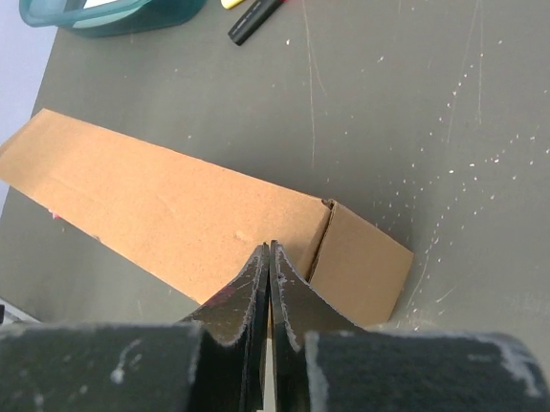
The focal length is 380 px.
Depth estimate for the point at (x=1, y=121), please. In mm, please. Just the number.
663
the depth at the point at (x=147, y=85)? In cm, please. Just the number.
52.2
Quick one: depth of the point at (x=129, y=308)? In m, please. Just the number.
0.456
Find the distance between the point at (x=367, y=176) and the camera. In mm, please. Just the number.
336
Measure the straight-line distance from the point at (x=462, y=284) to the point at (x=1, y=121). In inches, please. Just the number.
30.1
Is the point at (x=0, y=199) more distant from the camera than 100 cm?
no
